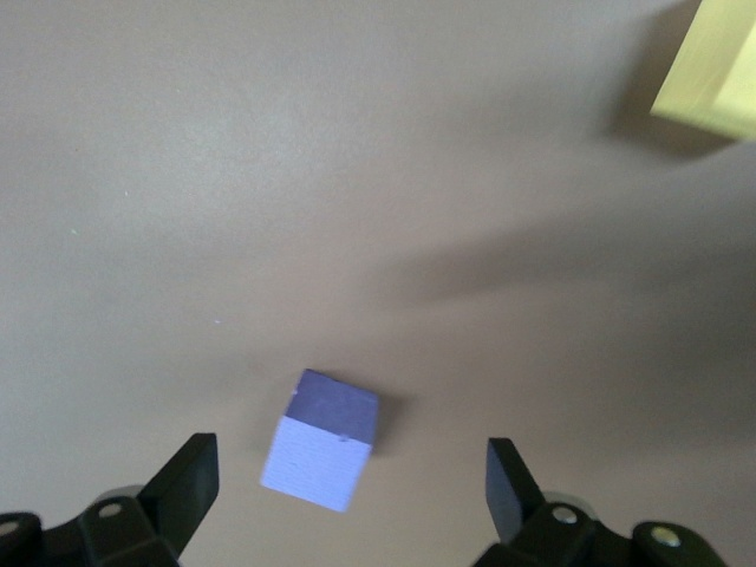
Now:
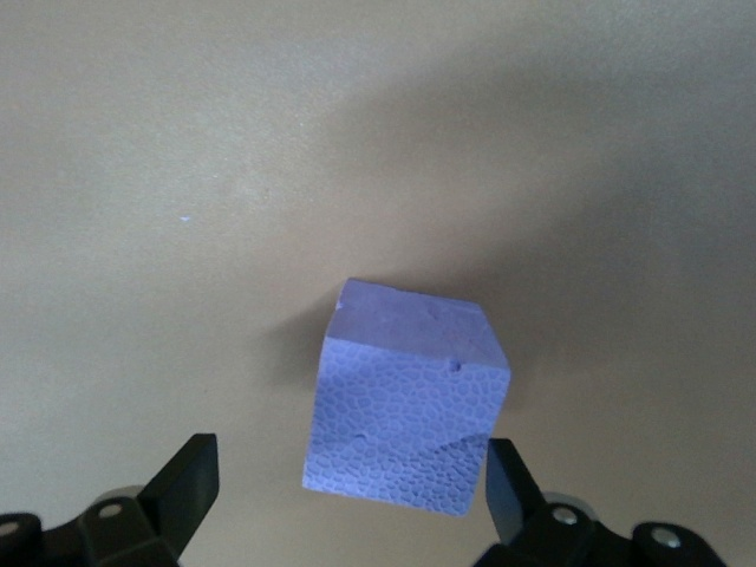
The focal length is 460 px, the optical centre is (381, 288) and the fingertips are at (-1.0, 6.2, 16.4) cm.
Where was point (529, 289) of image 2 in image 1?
[407, 390]
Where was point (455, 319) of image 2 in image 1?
[357, 406]
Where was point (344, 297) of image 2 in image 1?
[300, 385]
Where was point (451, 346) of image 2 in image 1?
[347, 426]
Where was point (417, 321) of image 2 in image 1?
[336, 406]
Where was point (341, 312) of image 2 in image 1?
[295, 397]
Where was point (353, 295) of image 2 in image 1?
[305, 384]
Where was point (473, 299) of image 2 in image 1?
[374, 390]
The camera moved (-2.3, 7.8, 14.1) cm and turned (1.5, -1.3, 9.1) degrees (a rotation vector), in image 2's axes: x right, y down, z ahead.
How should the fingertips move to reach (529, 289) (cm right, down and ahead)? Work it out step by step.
Same point in image 1: (407, 390)
Lens distortion: small
Without the rotation = (407, 390) rotated by (-1.5, 1.3, -9.1) degrees = (435, 397)
Disparity in y = 397 - 289 = 108 px
Pixels from centre = 397 - 288 = 109 px
Depth = (focal length * move down - pixels from centre * move ahead) / disparity = (460 * 7.8 - 109 * 14.1) / 108 = (3588 - 1536.9) / 108 = 2051.1 / 108 = 19.0 cm
Right of the camera = (x - centre x) * depth / focal length = (529 - 381) * 19.0 / 460 = 6.1 cm
Down from the camera = (y - centre y) * depth / focal length = (289 - 288) * 19.0 / 460 = 0.0 cm
From the fingertips = (right, down, depth) - fingertips = (6.1, 0.0, 19.0) - (-1.0, 6.2, 16.4) = (7.1, -6.2, 2.6) cm
Between the fingers? no
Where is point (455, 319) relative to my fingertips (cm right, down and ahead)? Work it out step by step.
Same point in image 1: (357, 406)
Lens distortion: small
Without the rotation = (357, 406) rotated by (-1.5, 1.3, -9.1) degrees = (387, 420)
Disparity in y = 420 - 319 = 101 px
Pixels from centre = 420 - 288 = 132 px
Depth = (focal length * move down - pixels from centre * move ahead) / disparity = (460 * 7.8 - 132 * 14.1) / 101 = (3588 - 1861.2) / 101 = 1726.8 / 101 = 17.1 cm
Right of the camera = (x - centre x) * depth / focal length = (455 - 381) * 17.1 / 460 = 2.8 cm
Down from the camera = (y - centre y) * depth / focal length = (319 - 288) * 17.1 / 460 = 1.2 cm
From the fingertips = (right, down, depth) - fingertips = (2.8, 1.2, 17.1) - (-1.0, 6.2, 16.4) = (3.8, -5.0, 0.7) cm
Between the fingers? no
